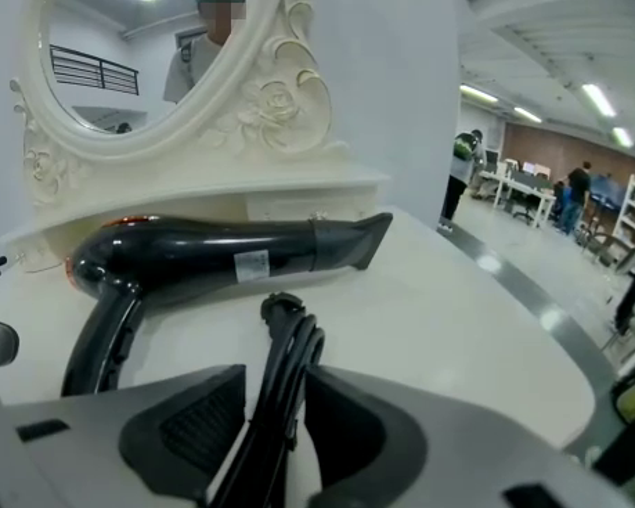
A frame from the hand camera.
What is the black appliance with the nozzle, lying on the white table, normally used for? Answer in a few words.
Drying hair
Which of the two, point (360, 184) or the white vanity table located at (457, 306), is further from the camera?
point (360, 184)
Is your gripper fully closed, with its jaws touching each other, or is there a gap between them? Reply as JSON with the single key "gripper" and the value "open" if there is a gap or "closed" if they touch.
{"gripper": "open"}
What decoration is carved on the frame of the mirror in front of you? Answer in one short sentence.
The frame has carved roses and curling scrollwork.
